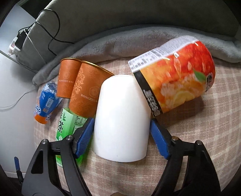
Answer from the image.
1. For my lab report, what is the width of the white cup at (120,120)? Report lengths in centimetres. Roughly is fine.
6 centimetres
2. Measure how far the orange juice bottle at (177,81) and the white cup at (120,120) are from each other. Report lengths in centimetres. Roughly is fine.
It comes to 7 centimetres.
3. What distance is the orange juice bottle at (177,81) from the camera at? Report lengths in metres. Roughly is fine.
0.08 metres, roughly.
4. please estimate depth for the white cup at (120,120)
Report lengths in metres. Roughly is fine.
Around 0.09 metres.
